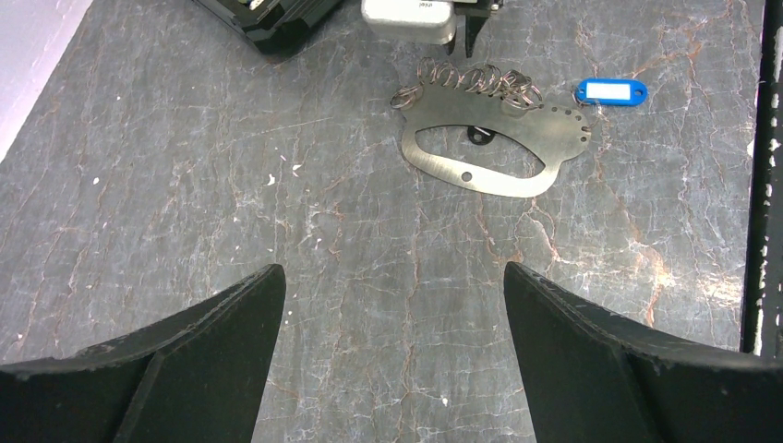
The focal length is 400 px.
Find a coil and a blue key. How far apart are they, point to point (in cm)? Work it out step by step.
Coil: at (485, 80), depth ≈ 32.9 cm
Blue key: at (599, 91), depth ≈ 29.9 cm
Gap across the image ≈ 8.2 cm
Depth gap = 32.9 − 29.9 = 3.0 cm
Distance = √(gap across the image² + depth gap²) = √(8.2² + 3.0²) = 8.7 cm
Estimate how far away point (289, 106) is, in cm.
37.1
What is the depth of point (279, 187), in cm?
34.6
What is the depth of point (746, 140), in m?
0.27
